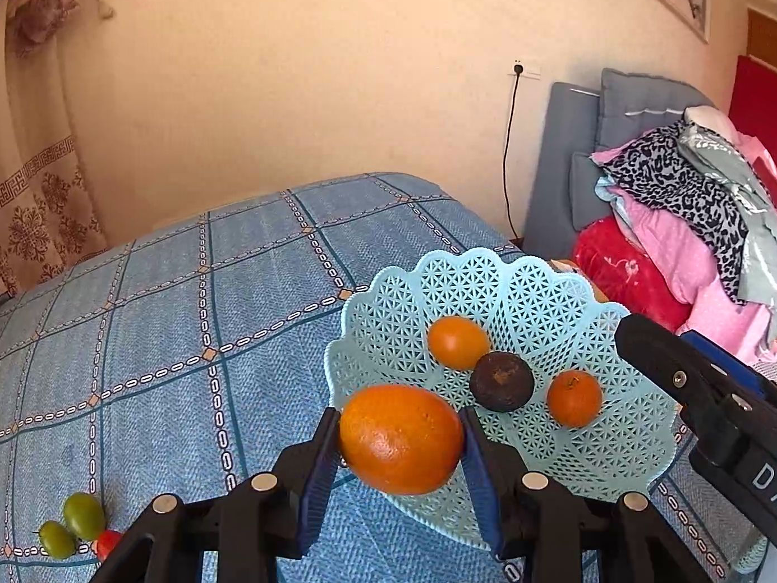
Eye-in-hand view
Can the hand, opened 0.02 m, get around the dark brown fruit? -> no
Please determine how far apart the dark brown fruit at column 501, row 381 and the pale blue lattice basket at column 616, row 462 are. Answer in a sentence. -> From the dark brown fruit to the pale blue lattice basket it is 0.091 m.
